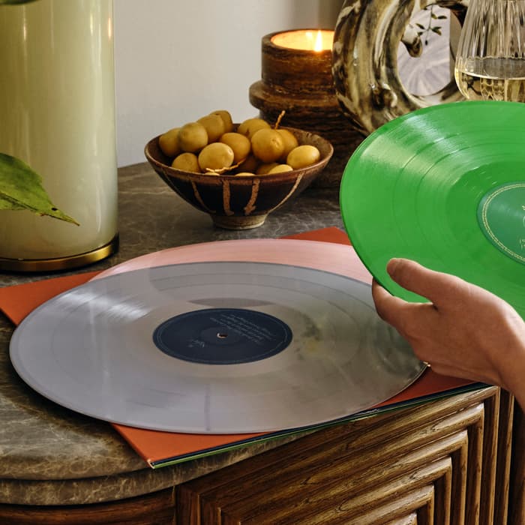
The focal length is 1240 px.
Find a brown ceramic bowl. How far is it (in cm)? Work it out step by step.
Location: (240, 189)
Endpoints: (172, 189), (319, 172)
Size in the image = √((319 - 172)² + (189 - 172)²) = 148 px
True size ≈ 13.0 cm
Depth = focal length × true size / size in the image = 1240 × 13.0 / 148 = 108.9 cm
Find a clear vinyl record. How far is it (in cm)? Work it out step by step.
Location: (214, 349)
Endpoints: (10, 349), (409, 349)
Size in the image = 409 - 10 = 399 px
True size ≈ 28.3 cm
Depth = focal length × true size / size in the image = 1240 × 28.3 / 399 = 87.9 cm
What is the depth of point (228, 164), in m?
1.121
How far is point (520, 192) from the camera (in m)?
0.959
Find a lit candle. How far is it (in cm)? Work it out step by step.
Location: (304, 91)
Endpoints: (277, 31), (339, 183)
Size in the image = √((339 - 277)² + (183 - 31)²) = 164 px
True size ≈ 16.5 cm
Depth = focal length × true size / size in the image = 1240 × 16.5 / 164 = 124.8 cm
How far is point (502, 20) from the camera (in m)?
1.110
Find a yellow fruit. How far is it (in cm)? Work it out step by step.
Location: (215, 157)
Endpoints: (199, 161), (232, 151)
Size in the image = √((232 - 199)² + (161 - 151)²) = 34 px
True size ≈ 3.2 cm
Depth = focal length × true size / size in the image = 1240 × 3.2 / 34 = 116.7 cm
